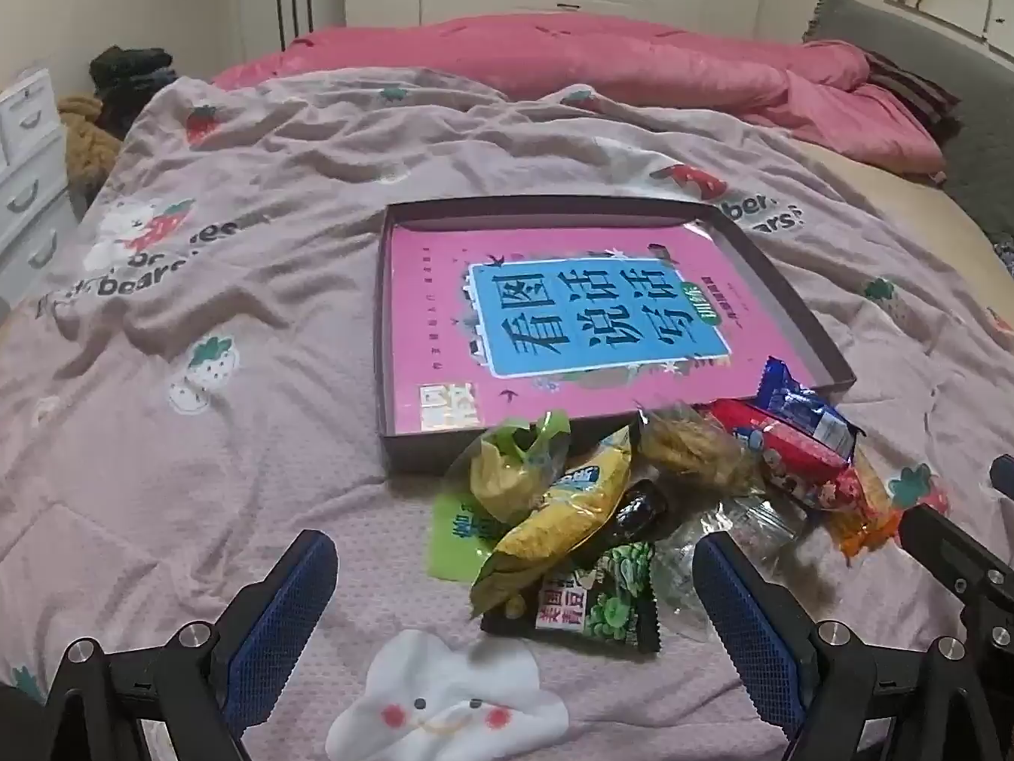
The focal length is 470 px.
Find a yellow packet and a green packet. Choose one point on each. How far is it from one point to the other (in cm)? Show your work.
Yellow packet: at (589, 490), depth ≈ 19.5 cm
Green packet: at (601, 599), depth ≈ 17.9 cm
Offset across the image ≈ 4.4 cm
Depth offset = 19.5 - 17.9 = 1.6 cm
Straight-line distance = sqrt(offset across the image^2 + depth offset^2) = sqrt(4.4^2 + 1.6^2) = 4.7 cm
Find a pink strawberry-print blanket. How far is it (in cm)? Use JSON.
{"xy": [179, 395], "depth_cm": 23.9}
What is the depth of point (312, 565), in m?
0.094
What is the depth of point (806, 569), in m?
0.205
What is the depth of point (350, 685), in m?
0.161
